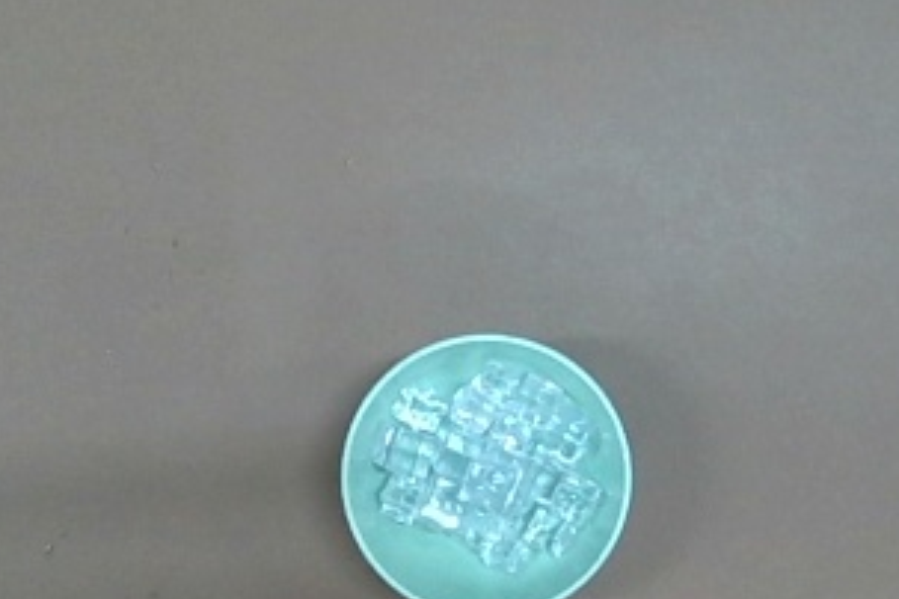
Prompt: Could you tell me the width of the ice at (482, 461)?
Response: 0.109 m

Prompt: I want to know how far the pale green bowl is from the camera.
Response: 0.561 m

Prompt: the depth at the ice at (482, 461)?
Response: 0.558 m

